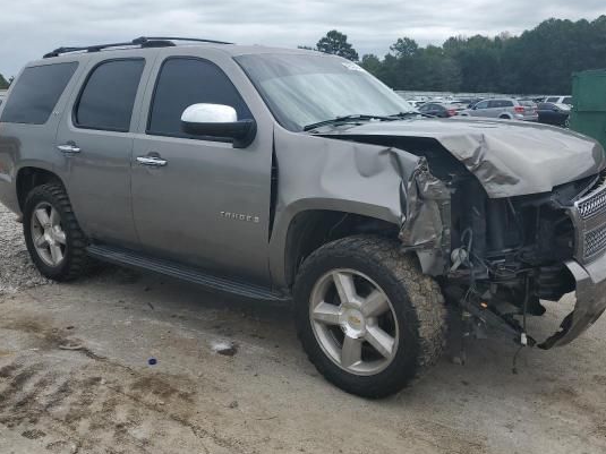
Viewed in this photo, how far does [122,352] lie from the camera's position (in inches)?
169

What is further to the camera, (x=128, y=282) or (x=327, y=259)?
(x=128, y=282)

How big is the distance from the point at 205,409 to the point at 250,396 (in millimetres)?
276

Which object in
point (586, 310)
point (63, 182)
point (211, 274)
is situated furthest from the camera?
point (63, 182)

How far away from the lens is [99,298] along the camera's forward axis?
5.37 metres

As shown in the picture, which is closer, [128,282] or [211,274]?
[211,274]

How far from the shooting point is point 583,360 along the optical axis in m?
4.16

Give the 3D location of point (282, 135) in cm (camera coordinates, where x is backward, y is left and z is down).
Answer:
(-382, 12, -54)

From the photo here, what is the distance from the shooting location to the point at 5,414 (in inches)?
136

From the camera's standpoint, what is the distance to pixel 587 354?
4.25 m

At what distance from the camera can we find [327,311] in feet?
12.0

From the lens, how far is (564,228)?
3435 mm

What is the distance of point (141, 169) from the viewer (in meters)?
4.54

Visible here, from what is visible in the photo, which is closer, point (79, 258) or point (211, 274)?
point (211, 274)

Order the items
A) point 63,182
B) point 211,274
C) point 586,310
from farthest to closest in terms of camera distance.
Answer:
point 63,182 > point 211,274 > point 586,310

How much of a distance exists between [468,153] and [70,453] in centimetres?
240

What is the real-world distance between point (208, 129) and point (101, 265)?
2651 millimetres

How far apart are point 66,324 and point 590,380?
3.57 meters

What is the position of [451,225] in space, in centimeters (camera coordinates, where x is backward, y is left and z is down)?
(-335, -76, -1)

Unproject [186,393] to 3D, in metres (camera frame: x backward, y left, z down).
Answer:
(-3.71, 0.66, 0.94)

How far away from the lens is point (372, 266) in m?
3.39

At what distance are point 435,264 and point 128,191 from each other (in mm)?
2403

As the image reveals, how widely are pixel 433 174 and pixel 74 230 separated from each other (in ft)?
10.6
